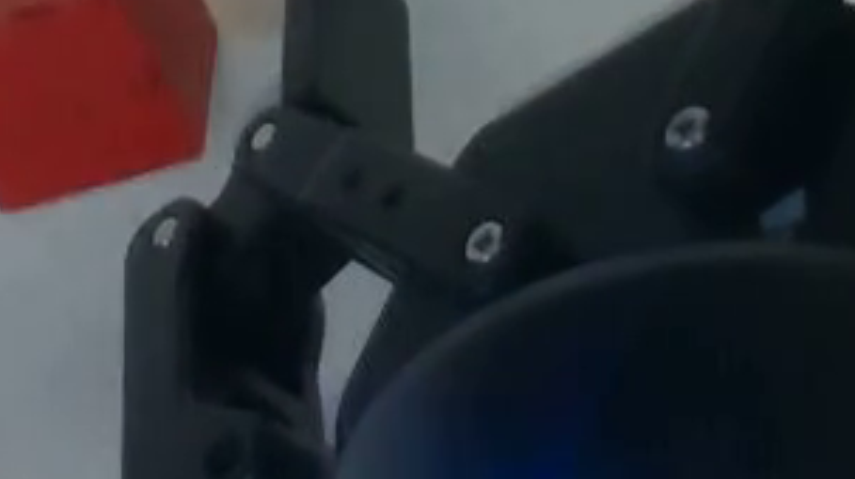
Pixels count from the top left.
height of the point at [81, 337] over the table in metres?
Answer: It's 0.000 m up.
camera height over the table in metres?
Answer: The camera is at 0.340 m.
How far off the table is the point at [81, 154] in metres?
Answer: Its height is 0.051 m.
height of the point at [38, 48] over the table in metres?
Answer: Its height is 0.052 m.
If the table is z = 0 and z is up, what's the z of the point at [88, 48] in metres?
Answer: It's 0.051 m up.
